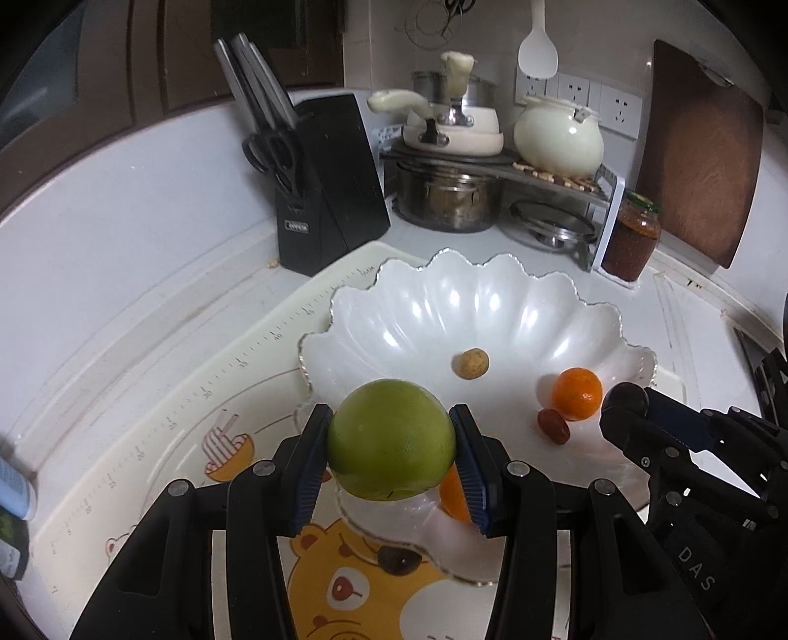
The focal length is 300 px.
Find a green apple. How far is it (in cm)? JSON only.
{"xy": [392, 445], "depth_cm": 8.8}
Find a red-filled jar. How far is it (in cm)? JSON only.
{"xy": [636, 234], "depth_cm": 34.0}
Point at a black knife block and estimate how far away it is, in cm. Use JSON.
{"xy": [340, 212], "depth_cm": 35.9}
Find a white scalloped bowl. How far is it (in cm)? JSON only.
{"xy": [403, 327], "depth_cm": 28.0}
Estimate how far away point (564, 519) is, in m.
0.061
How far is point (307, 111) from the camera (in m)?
0.261
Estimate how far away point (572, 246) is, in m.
0.485
